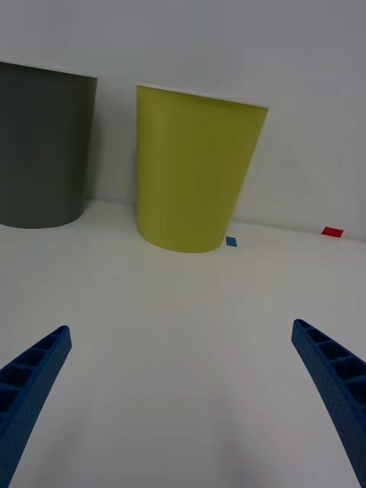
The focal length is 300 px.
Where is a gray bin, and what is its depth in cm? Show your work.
Position in the image: (45, 130)
Edges: (48, 70), (48, 226)
Apparent span = 226 - 70 = 156 px
Real span ~ 22.5 cm
Distance = focal length * real span / apparent span = 300 * 22.5 / 156 = 43.3 cm
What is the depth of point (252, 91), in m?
0.525
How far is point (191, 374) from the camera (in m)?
0.276
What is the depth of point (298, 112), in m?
0.541
